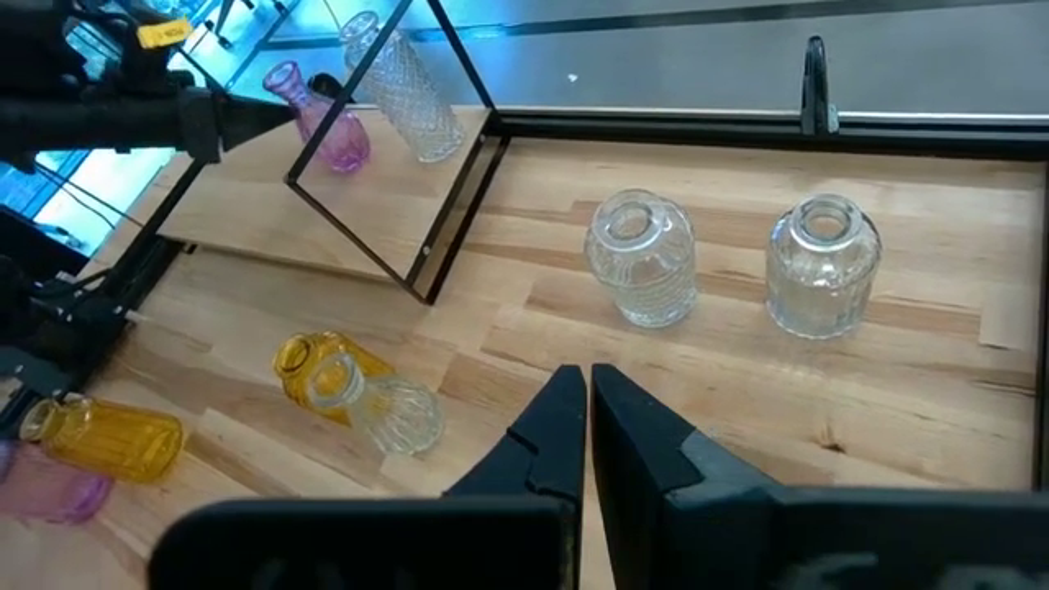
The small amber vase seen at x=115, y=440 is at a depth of 0.465m.
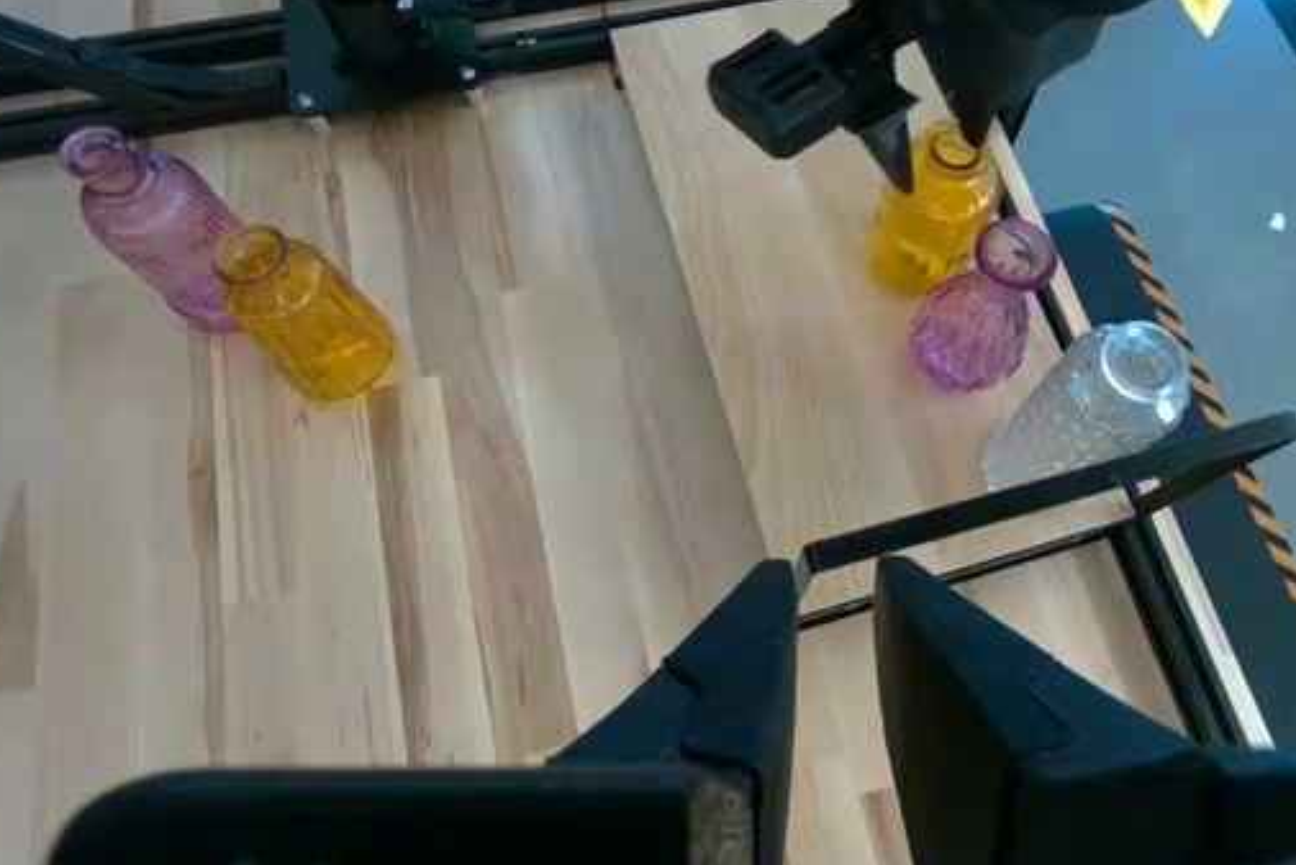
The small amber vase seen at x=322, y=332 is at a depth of 0.447m.
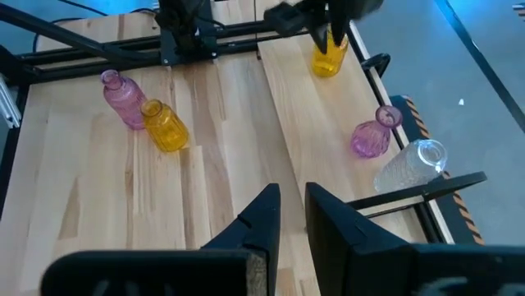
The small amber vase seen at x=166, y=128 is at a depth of 0.461m.
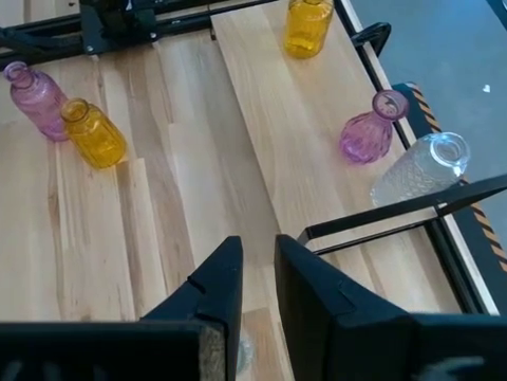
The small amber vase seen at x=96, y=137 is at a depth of 0.453m.
